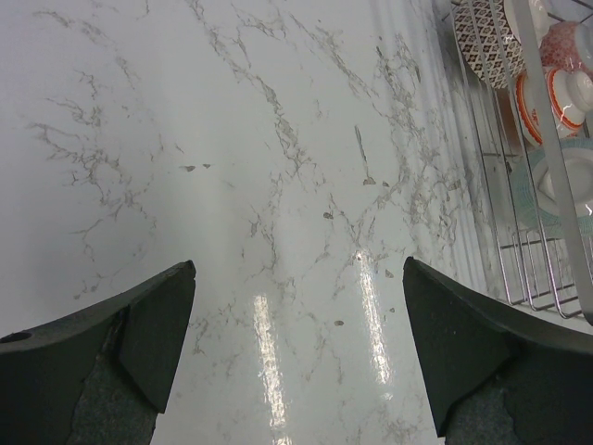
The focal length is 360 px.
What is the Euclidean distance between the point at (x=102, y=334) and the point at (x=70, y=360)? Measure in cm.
1.1 cm
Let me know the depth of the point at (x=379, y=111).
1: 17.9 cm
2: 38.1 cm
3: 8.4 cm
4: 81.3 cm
2
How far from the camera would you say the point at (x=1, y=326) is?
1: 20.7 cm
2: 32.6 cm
1
